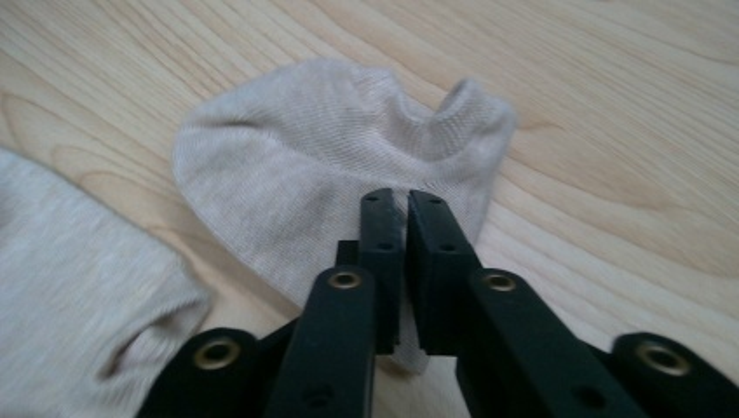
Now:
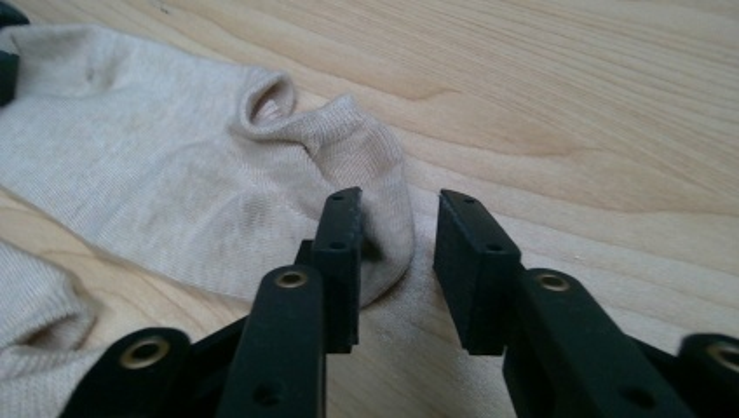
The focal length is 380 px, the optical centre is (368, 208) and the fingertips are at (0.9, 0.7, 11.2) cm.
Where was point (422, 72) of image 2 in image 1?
[527, 101]
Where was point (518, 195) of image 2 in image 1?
[615, 243]
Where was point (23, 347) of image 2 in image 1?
[156, 330]
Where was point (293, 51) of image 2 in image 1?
[400, 54]
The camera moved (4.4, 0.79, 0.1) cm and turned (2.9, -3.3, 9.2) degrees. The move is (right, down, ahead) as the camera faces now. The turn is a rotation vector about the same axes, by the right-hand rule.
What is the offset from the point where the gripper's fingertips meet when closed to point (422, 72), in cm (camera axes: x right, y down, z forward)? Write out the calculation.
Match in image 1: (527, 101)
Lens distortion: small
With the camera's turn undone = (527, 101) rotated by (-2.9, 3.3, -9.2) degrees = (533, 93)
Shift in x = 533 - 422 = 111 px
Pixels from centre = 533 - 368 = 165 px
Depth = (focal length * move right - pixels from centre * move ahead) / shift = (380 * 4.4 - 165 * 0.1) / 111 = (1672 - 16.5) / 111 = 1655.5 / 111 = 14.9 cm
Right of the camera = (x - centre x) * depth / focal length = (422 - 368) * 14.9 / 380 = 2.1 cm
Down from the camera = (y - centre y) * depth / focal length = (72 - 208) * 14.9 / 380 = -5.3 cm
From the fingertips = (right, down, depth) - fingertips = (2.1, -5.3, 14.9) - (0.9, 0.7, 11.2) = (1.2, -6.0, 3.7) cm
Between the fingers? no
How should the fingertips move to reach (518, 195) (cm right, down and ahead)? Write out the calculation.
Match in image 1: (615, 243)
Lens distortion: small
With the camera's turn undone = (615, 243) rotated by (-2.9, 3.3, -9.2) degrees = (652, 221)
Shift in x = 652 - 518 = 134 px
Pixels from centre = 652 - 368 = 284 px
Depth = (focal length * move right - pixels from centre * move ahead) / shift = (380 * 4.4 - 284 * 0.1) / 134 = (1672 - 28.4) / 134 = 1643.6 / 134 = 12.3 cm
Right of the camera = (x - centre x) * depth / focal length = (518 - 368) * 12.3 / 380 = 4.9 cm
Down from the camera = (y - centre y) * depth / focal length = (195 - 208) * 12.3 / 380 = -0.4 cm
From the fingertips = (right, down, depth) - fingertips = (4.9, -0.4, 12.3) - (0.9, 0.7, 11.2) = (4.0, -1.1, 1.1) cm
Between the fingers? maybe
